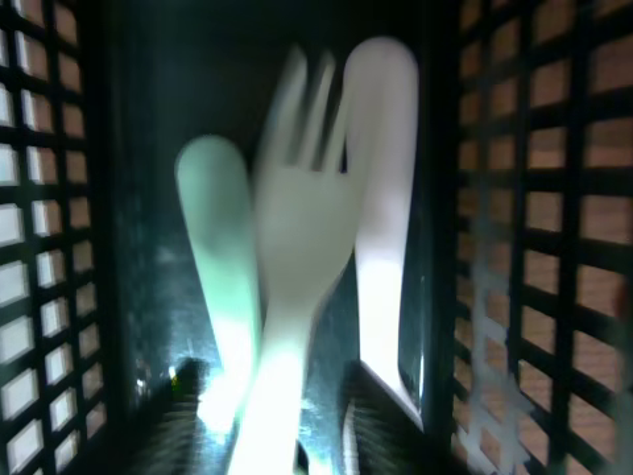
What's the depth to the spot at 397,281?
The spot at 397,281 sits about 14.0 centimetres away.

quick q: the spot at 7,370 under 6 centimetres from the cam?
nope

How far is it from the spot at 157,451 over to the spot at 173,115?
~9.9 centimetres

